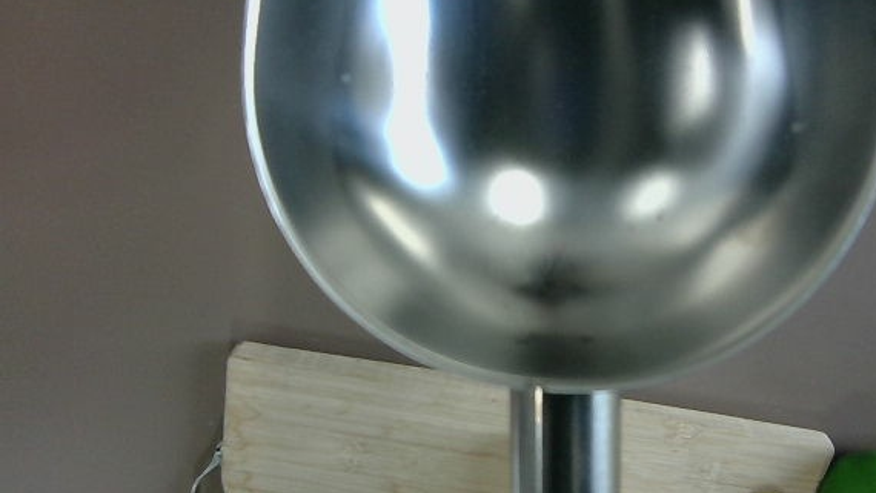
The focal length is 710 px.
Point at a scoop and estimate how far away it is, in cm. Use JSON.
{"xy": [572, 106], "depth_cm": 11.6}
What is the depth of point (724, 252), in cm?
10.4
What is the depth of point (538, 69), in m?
0.116
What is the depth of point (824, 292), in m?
0.370
